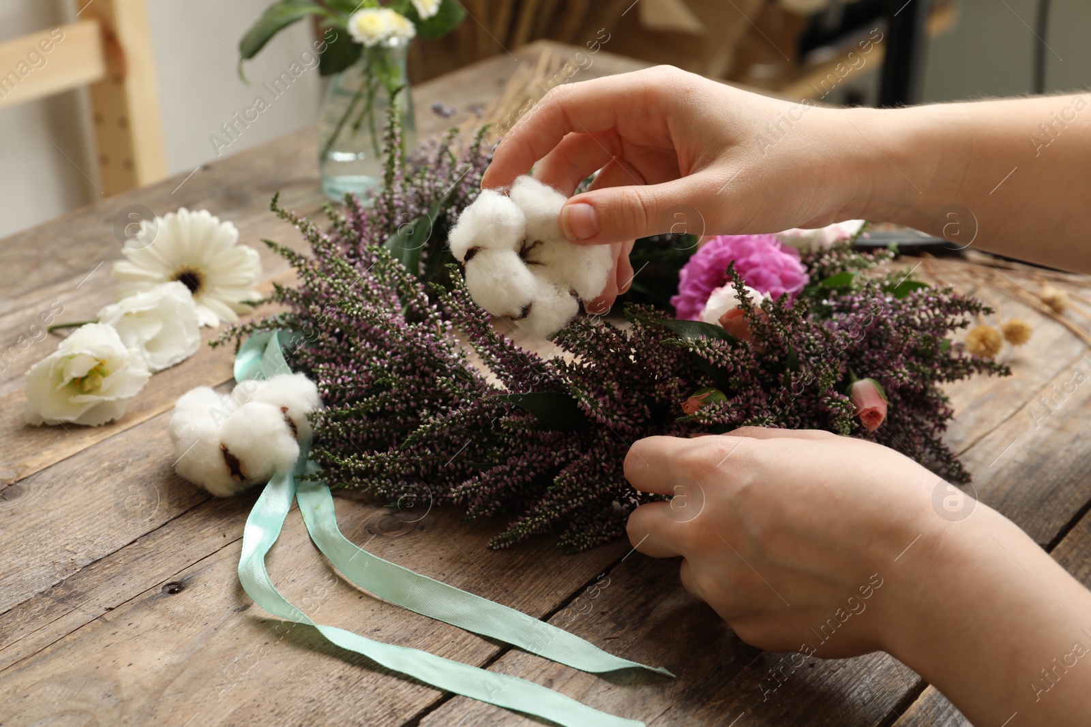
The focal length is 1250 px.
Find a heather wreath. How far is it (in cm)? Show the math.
Pixel: (598, 368)
Opposite edges: (227, 336), (1002, 368)
Apparent size = √((1002 − 227)² + (368 − 336)²) = 776 px
Actual size ≈ 36.4 cm
Distance from the camera = focal length × actual size ÷ apparent size = 1250 × 36.4 ÷ 776 = 58.6 cm
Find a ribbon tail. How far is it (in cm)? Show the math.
Pixel: (446, 595)
Opposite edges: (299, 510), (672, 674)
Apparent size = √((672 − 299)² + (674 − 510)²) = 407 px
Actual size ≈ 17.2 cm
Distance from the camera = focal length × actual size ÷ apparent size = 1250 × 17.2 ÷ 407 = 52.8 cm
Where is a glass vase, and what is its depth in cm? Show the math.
Pixel: (363, 119)
Opposite edges: (337, 199), (392, 38)
Apparent size = √((392 − 337)² + (199 − 38)²) = 170 px
Actual size ≈ 11.6 cm
Distance from the camera = focal length × actual size ÷ apparent size = 1250 × 11.6 ÷ 170 = 85.3 cm
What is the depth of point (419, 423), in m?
0.59
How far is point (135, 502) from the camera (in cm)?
58.4
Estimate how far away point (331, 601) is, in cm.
53.2
